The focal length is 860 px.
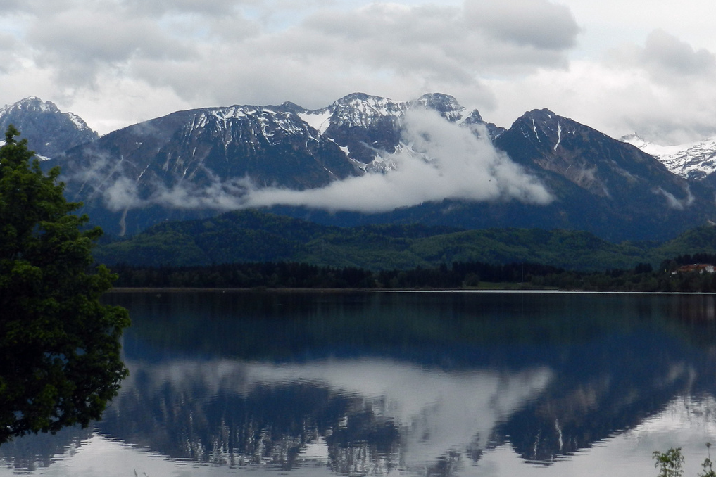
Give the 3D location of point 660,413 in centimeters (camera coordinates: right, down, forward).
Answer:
(2603, 1503, 7371)

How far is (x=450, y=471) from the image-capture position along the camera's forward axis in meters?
52.6

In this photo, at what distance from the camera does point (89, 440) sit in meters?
61.3

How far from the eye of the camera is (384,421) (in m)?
68.9

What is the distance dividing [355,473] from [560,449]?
51.1ft

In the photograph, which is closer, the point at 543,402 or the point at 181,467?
the point at 181,467

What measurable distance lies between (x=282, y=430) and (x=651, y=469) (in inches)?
1051

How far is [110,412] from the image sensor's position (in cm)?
7330

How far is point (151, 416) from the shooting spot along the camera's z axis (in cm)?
7160

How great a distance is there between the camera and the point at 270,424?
67669mm

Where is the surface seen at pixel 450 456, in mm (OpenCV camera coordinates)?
(6111, 14256, 56752)

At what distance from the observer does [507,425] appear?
67.5 metres

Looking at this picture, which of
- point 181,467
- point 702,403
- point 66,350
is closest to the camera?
point 66,350

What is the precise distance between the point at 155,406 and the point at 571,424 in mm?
35537

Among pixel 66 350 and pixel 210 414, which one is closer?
pixel 66 350

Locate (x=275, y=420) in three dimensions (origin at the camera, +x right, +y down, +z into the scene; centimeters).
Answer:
(-654, 1451, 6960)

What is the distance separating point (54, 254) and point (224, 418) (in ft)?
124

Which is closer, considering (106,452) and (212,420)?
(106,452)

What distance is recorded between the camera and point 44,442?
196 ft

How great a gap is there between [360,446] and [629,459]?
1779 centimetres

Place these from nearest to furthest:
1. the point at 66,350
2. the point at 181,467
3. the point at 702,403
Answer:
the point at 66,350, the point at 181,467, the point at 702,403

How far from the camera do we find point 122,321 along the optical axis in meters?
37.1

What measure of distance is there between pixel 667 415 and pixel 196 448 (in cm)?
3956
